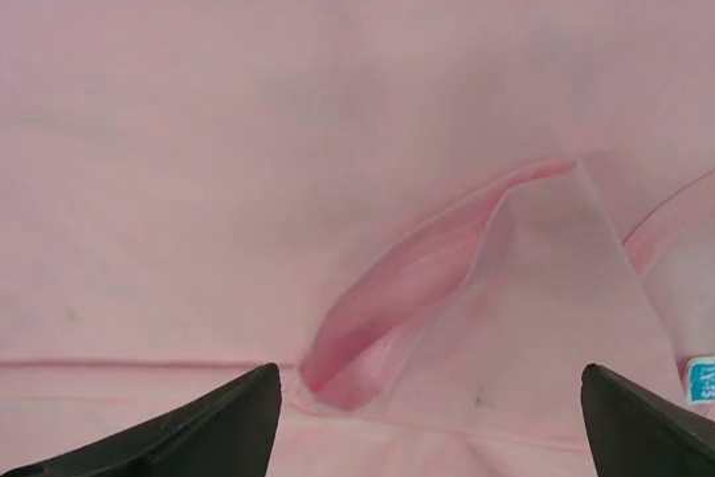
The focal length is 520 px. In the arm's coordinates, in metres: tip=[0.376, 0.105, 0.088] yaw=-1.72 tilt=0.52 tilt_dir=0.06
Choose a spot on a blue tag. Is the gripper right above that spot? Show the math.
Blue tag: at (705, 371)
Spot straight below the gripper: (452, 291)
Offset right in the image ~ 0.109 m
Offset up in the image ~ -0.033 m
Image right, in the arm's axes = (cos(yaw), sin(yaw)) = (cos(-1.72), sin(-1.72)) = (-0.149, -0.989)
Image up, in the arm's axes = (-sin(yaw), cos(yaw)) = (0.989, -0.149)
Move = offset right * image right + offset up * image up = 0.109 * (-0.149, -0.989) + (-0.033) * (0.989, -0.149) = (-0.049, -0.103) m
Goal = tip + move = (0.376, 0.105) + (-0.049, -0.103) = (0.327, 0.002) m
Length of the move = sqrt((-0.049)**2 + (-0.103)**2) = 0.114 m
Lined up (within 0.02 m)? 0.114 >= 0.02, so no
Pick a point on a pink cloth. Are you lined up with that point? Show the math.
Pink cloth: at (433, 200)
Spot straight below the gripper: (452, 291)
Offset right in the image ~ -0.008 m
Offset up in the image ~ 0.038 m
Image right, in the arm's axes = (cos(yaw), sin(yaw)) = (cos(-1.72), sin(-1.72)) = (-0.149, -0.989)
Image up, in the arm's axes = (-sin(yaw), cos(yaw)) = (0.989, -0.149)
Move = offset right * image right + offset up * image up = -0.008 * (-0.149, -0.989) + 0.038 * (0.989, -0.149) = (0.039, 0.002) m
Goal = tip + move = (0.376, 0.105) + (0.039, 0.002) = (0.415, 0.107) m
Length of the move = sqrt(0.039**2 + 0.002**2) = 0.039 m
Lined up (within 0.02 m)? 0.039 >= 0.02, so no
